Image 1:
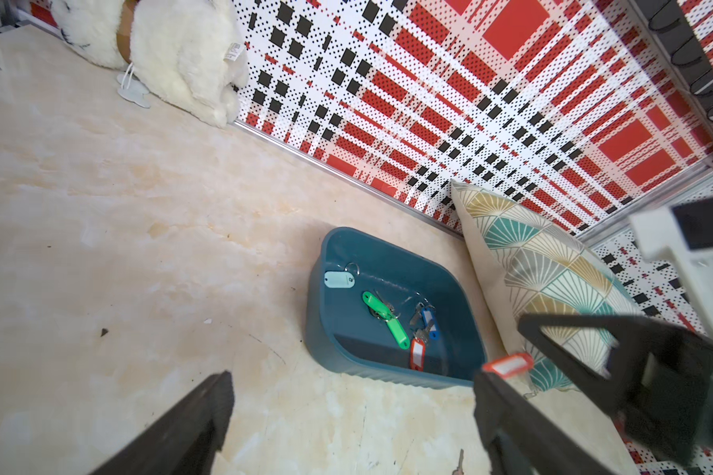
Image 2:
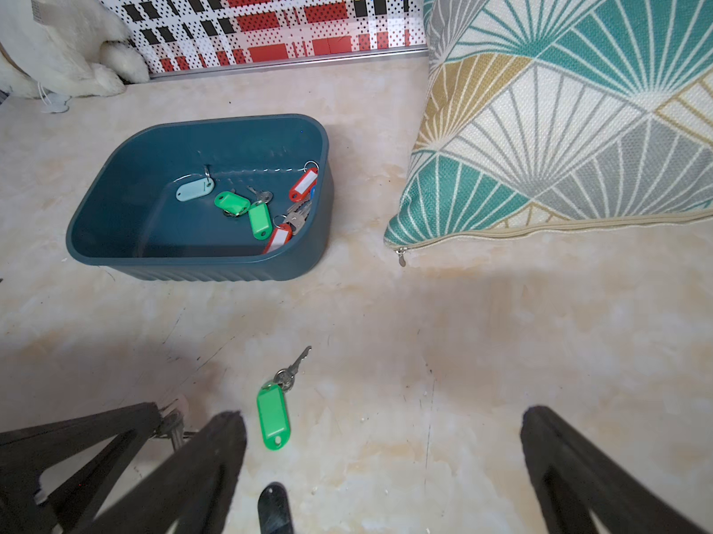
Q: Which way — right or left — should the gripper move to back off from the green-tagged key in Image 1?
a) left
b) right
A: a) left
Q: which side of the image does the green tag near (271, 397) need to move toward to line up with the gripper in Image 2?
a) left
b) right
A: b) right
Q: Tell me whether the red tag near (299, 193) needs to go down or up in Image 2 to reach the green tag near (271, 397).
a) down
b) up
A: a) down
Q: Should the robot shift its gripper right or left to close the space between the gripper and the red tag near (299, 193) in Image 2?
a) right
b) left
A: b) left
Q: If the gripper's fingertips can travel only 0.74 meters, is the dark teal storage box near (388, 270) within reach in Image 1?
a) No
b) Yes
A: b) Yes
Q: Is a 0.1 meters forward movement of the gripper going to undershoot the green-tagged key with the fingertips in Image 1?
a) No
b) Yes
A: b) Yes
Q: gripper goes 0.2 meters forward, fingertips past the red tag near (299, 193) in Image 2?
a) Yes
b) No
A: b) No
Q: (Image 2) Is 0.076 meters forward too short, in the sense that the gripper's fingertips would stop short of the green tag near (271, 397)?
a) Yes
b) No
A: a) Yes
